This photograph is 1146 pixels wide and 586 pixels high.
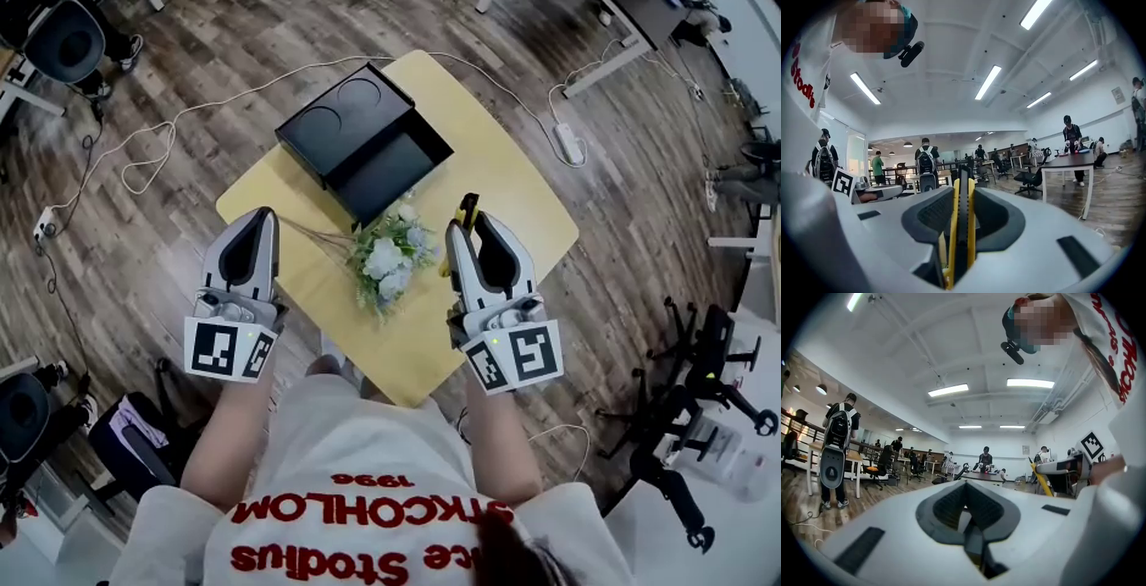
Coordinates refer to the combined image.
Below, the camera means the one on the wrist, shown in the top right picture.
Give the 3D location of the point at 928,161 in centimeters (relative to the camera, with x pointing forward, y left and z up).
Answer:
(152.4, 65.6, -30.4)

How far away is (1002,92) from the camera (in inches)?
85.07

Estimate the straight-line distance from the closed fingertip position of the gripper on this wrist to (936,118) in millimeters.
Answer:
3482

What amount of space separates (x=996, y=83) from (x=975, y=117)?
1614 millimetres

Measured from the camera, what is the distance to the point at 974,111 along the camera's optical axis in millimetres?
3714

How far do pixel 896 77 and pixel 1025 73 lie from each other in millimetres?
4197

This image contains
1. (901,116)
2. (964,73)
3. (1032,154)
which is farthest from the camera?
(1032,154)

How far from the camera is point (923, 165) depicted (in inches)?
59.15

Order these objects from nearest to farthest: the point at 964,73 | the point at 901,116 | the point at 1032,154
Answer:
the point at 964,73
the point at 901,116
the point at 1032,154

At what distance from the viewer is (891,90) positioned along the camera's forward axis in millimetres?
2223

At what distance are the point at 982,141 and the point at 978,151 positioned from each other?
141.6 cm

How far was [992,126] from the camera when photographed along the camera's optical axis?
12.338 ft

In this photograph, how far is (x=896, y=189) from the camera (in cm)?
18.2

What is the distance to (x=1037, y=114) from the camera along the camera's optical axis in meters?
3.550

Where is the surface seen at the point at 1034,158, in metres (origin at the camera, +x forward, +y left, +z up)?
(3.682, -3.644, -0.663)

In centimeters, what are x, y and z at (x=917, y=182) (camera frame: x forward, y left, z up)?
(275.7, 166.1, -132.9)

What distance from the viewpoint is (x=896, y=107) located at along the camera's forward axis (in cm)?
291.6

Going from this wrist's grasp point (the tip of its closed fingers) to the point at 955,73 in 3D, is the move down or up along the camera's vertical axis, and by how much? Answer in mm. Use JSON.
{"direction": "up", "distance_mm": 2329}

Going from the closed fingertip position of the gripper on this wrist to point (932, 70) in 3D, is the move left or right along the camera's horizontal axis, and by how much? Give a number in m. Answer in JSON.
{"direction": "left", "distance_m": 0.931}

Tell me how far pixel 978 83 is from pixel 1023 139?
432.5cm

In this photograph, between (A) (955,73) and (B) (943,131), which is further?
(B) (943,131)

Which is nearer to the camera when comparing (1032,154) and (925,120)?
(925,120)

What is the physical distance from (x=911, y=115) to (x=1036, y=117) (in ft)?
19.506

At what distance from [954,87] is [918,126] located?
200.3 centimetres

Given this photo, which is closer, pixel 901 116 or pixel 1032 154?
pixel 901 116

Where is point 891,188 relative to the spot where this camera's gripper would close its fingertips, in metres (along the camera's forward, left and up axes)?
(0.065, 0.180, -0.061)

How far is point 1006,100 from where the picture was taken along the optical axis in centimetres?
356.9
